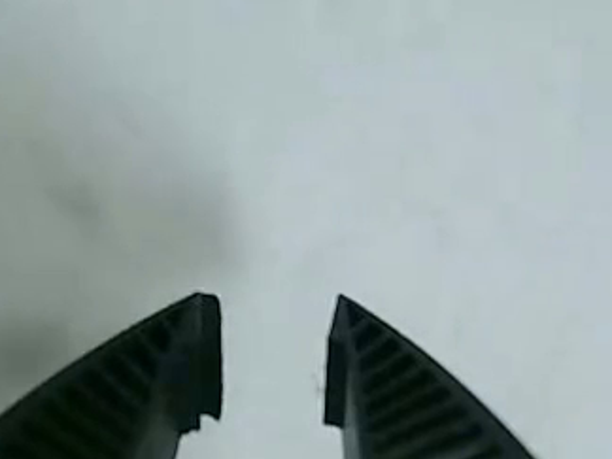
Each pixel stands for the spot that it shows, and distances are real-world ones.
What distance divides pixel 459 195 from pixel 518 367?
1.37 inches

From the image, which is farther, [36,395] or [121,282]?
[121,282]

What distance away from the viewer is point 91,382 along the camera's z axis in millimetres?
109

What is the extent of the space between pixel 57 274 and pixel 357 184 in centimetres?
5.5

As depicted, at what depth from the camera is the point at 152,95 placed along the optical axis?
0.140 metres

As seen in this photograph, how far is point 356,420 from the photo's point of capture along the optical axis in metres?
0.105

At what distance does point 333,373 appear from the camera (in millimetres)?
122

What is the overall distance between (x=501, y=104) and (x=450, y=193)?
0.021 m

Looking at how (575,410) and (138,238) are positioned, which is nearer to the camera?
(138,238)

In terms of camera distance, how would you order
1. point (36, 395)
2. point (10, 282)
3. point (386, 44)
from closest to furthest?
point (36, 395) < point (10, 282) < point (386, 44)

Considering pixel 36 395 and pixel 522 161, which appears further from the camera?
pixel 522 161

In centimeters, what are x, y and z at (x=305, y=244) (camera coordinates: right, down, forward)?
(0.0, 0.3, 15.0)

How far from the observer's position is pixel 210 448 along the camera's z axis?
142 millimetres

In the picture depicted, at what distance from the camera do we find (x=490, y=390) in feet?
0.534

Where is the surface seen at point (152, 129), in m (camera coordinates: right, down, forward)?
(-0.026, -0.017, 0.140)

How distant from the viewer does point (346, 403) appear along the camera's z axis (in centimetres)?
11.4

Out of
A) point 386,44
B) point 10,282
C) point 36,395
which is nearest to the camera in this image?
point 36,395

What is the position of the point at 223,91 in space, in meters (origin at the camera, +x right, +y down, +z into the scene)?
(-0.014, -0.024, 0.145)

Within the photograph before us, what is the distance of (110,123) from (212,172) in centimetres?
1.9

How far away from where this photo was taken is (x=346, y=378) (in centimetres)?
11.6

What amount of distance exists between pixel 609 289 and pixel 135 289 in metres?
0.096

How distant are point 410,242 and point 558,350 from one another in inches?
1.50

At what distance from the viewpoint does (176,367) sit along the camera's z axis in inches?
4.52
